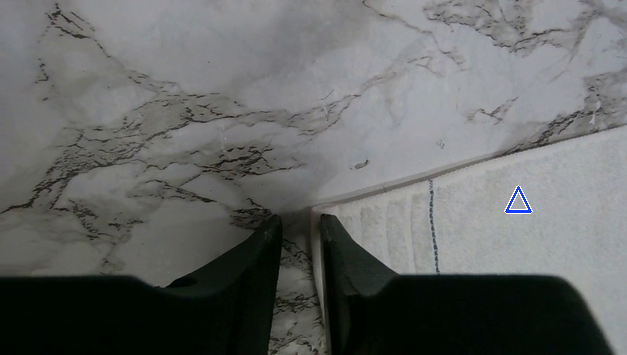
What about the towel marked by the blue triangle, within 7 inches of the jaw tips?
Yes.

